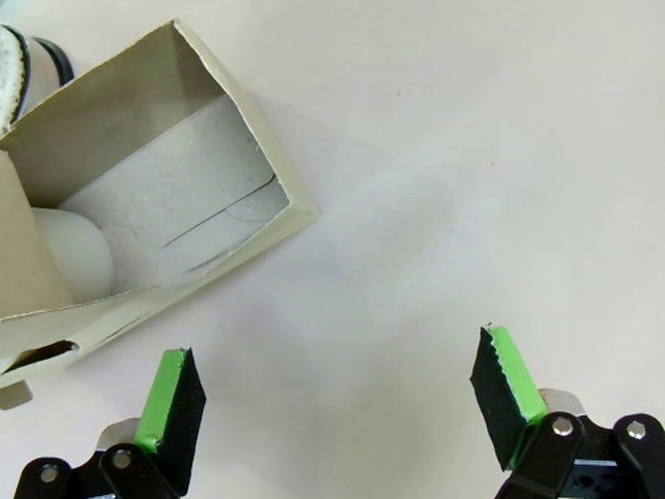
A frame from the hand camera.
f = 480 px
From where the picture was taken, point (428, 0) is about 24.1 cm away.
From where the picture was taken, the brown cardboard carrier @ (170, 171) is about 25.2 cm away.
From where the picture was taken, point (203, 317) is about 24.8 cm away.
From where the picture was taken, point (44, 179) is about 21.5 cm away.
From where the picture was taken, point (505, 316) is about 23.3 cm away.
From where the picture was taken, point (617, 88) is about 22.9 cm away.
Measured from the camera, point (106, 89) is 17.7 cm away.
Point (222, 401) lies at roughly 24.6 cm from the camera.
